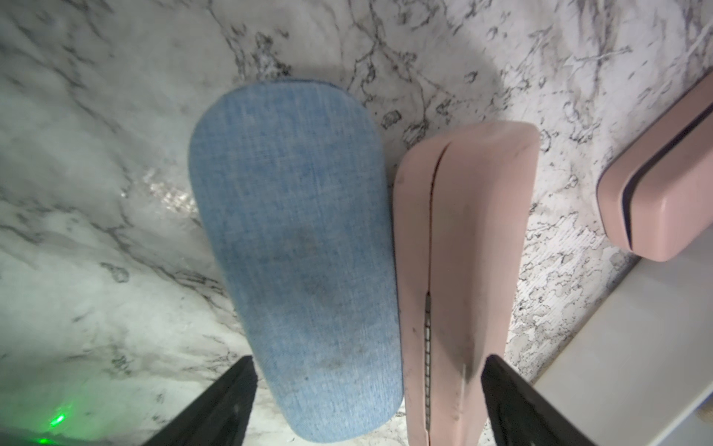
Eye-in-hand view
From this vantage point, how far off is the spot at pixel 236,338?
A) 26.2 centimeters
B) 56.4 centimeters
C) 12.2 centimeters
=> C
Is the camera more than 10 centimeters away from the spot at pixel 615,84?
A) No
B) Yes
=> B
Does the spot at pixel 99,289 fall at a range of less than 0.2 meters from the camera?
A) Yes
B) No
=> A
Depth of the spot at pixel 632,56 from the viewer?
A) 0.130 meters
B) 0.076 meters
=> A
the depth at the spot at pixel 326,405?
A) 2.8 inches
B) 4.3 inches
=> B
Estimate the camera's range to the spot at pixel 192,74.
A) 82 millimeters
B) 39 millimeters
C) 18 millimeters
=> A
